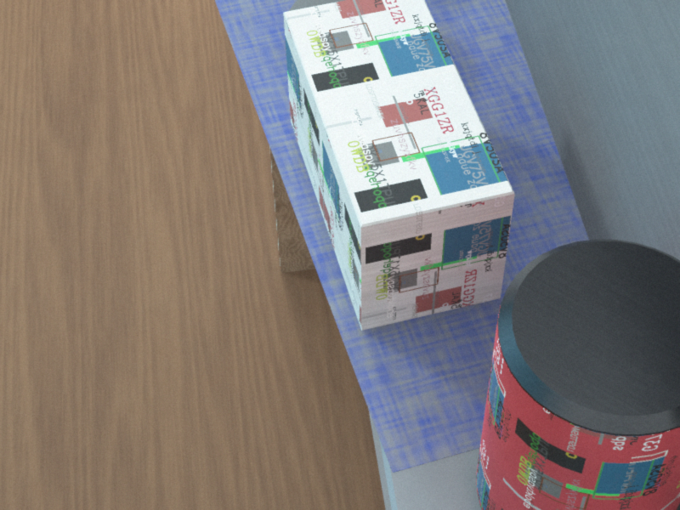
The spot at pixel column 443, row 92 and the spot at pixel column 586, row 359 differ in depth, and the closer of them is the spot at pixel column 586, row 359.
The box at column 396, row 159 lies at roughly 0.500 m from the camera.
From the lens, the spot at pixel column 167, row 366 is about 1.391 m away.
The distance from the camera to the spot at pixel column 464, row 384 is 0.517 m.
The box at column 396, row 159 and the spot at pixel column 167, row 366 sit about 0.929 m from each other.
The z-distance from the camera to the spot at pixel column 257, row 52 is 0.638 m.
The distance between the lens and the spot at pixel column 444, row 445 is 0.500 m.
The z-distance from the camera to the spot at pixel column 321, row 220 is 0.571 m.
